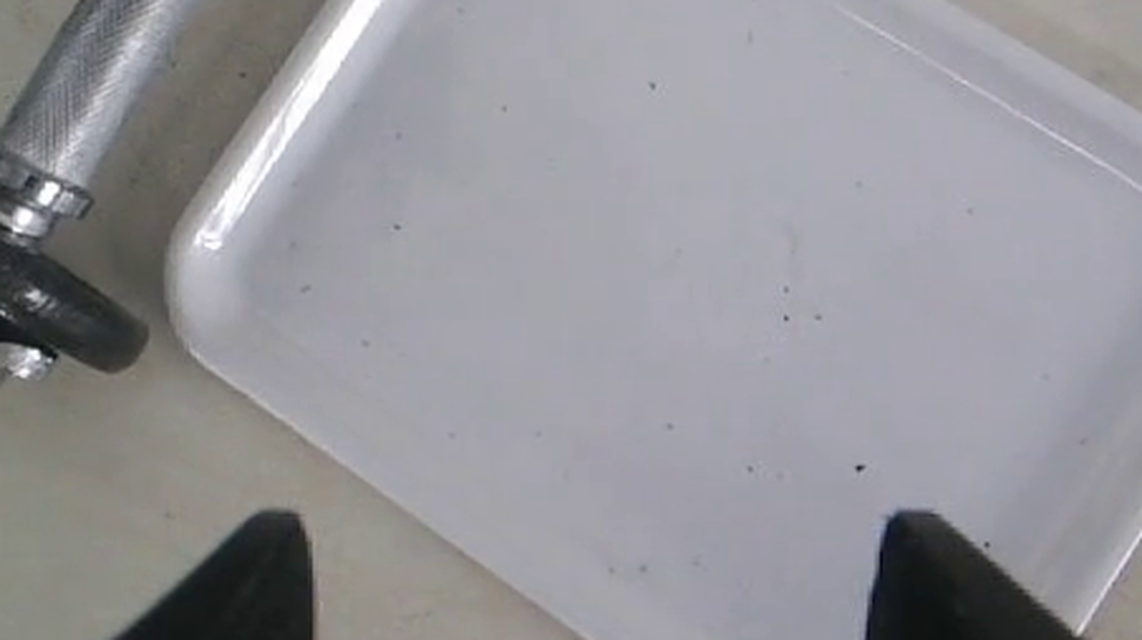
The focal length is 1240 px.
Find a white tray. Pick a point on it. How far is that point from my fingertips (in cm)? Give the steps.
Where the fingertips would meet: at (596, 596), depth ≈ 12.0 cm
White tray: at (734, 268), depth ≈ 34.7 cm
Forward = object depth - fingertip depth = 34.7 - 12.0 = 22.7 cm
Right of the fingertips ≈ 3.8 cm
Down from the fingertips ≈ -3.1 cm
Straight-line distance = √(forward² + right² + down²) = √(22.7² + 3.8² + (-3.1)²) = 23.2 cm
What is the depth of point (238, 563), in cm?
10.2
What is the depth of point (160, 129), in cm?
37.2
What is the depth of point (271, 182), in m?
0.37
